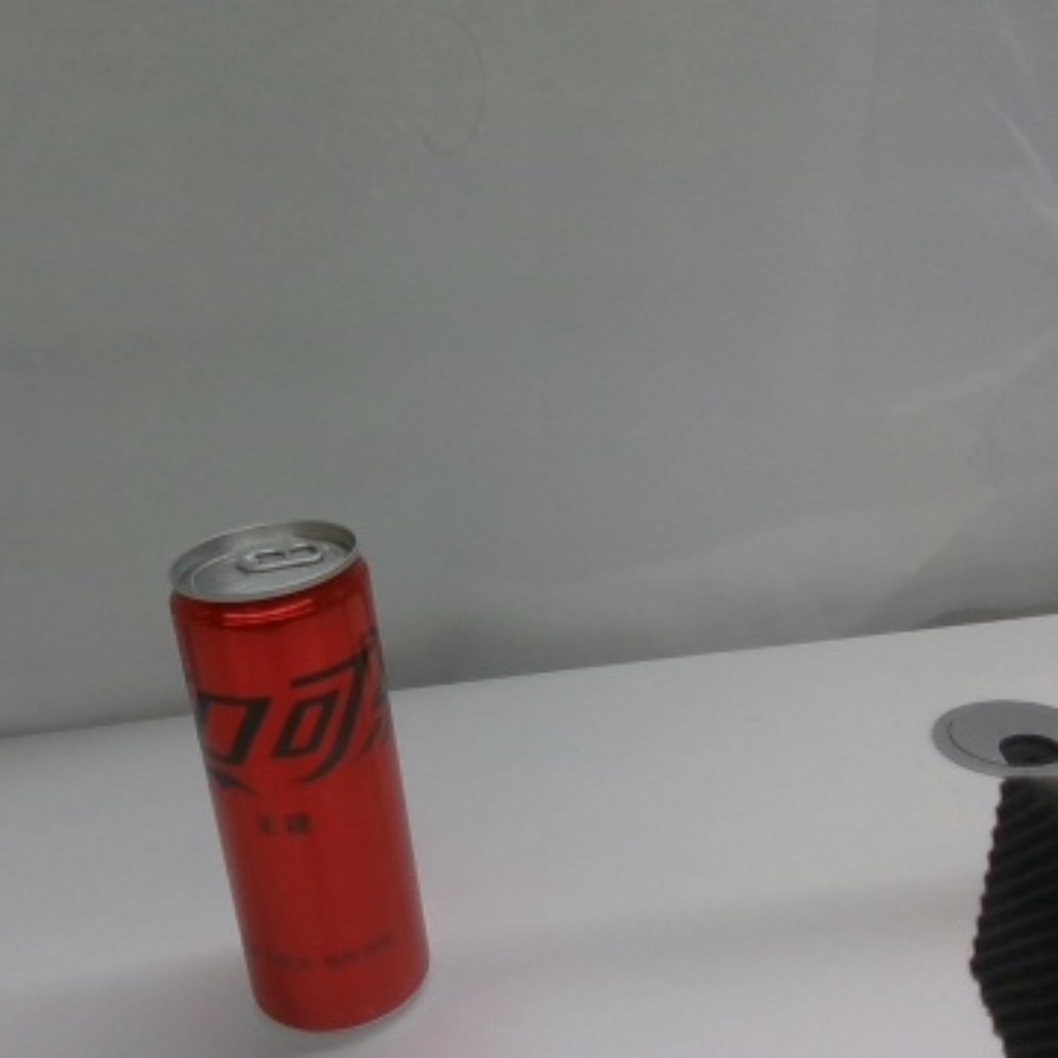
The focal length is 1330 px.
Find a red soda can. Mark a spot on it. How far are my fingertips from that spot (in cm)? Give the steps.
Where the fingertips would meet: pixel (452, 894), depth ≈ 11.9 cm
Red soda can: pixel (268, 603), depth ≈ 34.6 cm
Forward = object depth − fingertip depth = 34.6 − 11.9 = 22.7 cm
Right of the fingertips ≈ -3.4 cm
Down from the fingertips ≈ -1.4 cm
Straight-line distance = √(forward² + right² + down²) = √(22.7² + (-3.4)² + (-1.4)²) = 23.0 cm
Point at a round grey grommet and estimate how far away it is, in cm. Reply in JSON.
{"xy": [994, 736], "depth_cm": 50.0}
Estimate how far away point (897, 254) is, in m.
0.579
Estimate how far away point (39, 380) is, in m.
0.574
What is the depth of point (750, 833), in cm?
46.4
